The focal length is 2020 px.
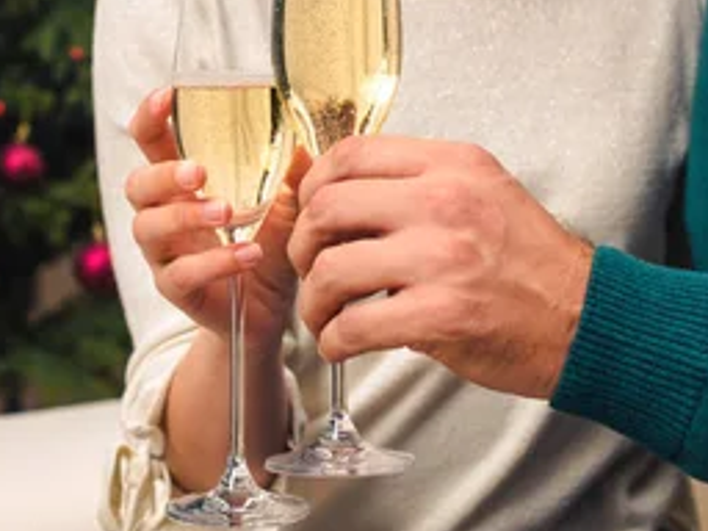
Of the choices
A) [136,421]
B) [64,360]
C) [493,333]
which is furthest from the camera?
[64,360]

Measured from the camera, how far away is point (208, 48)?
3.55 ft

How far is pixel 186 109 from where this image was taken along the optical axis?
3.54ft

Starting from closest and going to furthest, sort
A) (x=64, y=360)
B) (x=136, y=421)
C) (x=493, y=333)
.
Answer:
(x=493, y=333) < (x=136, y=421) < (x=64, y=360)

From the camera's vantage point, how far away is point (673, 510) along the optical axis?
1.55 meters

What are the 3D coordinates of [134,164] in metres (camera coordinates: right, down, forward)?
(-0.16, -0.07, 1.46)

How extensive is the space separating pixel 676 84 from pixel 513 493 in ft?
1.07

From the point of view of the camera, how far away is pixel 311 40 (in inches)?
39.9

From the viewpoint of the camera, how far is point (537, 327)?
975mm

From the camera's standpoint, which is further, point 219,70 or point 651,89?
point 651,89

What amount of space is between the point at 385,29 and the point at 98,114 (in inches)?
21.1

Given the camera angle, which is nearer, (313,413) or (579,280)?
(579,280)

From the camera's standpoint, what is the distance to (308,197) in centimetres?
100

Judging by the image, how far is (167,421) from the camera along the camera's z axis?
1375 millimetres

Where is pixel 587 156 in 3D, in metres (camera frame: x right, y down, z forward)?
(0.17, -0.08, 1.47)

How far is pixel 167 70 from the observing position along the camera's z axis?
4.76 ft

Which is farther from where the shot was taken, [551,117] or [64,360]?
[64,360]

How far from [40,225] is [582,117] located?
1451mm

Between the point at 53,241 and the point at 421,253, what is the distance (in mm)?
1942

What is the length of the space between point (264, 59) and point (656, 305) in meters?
0.27

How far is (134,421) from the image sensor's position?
1369mm

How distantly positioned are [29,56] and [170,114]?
175 centimetres

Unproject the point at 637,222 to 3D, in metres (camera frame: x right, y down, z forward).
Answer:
(0.21, -0.03, 1.48)
